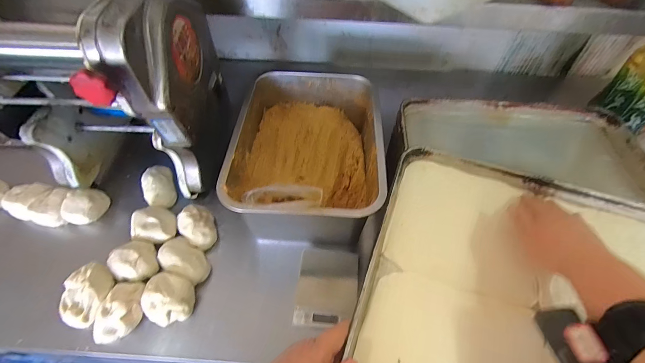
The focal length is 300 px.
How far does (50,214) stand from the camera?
0.58 meters

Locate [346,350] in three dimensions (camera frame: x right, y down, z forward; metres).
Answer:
(0.024, 0.171, 0.307)

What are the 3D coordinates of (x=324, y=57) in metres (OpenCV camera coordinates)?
(0.005, -0.388, 0.948)

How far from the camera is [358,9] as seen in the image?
0.56 metres

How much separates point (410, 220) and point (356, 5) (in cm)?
40.4

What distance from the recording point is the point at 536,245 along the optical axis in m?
0.34

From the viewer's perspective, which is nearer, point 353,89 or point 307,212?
point 307,212

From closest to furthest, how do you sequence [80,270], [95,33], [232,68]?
[95,33] < [80,270] < [232,68]

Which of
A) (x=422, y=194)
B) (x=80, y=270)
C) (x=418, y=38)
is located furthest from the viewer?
(x=418, y=38)

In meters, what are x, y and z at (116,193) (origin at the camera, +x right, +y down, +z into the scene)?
(-0.441, 0.026, 0.645)

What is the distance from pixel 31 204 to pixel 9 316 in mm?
640

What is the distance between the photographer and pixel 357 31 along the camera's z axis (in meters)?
0.89

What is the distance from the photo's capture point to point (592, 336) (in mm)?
251

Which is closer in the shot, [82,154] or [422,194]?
[422,194]

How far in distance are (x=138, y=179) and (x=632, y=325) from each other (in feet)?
2.55

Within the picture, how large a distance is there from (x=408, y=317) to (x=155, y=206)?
0.50 meters

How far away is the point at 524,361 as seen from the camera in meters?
0.32

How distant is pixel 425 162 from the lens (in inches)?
18.71

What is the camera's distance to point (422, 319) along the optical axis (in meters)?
0.34

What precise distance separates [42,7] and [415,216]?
26.14 inches

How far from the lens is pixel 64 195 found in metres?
0.58

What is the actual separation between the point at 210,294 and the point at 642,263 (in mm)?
638

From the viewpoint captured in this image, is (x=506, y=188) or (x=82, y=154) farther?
(x=82, y=154)
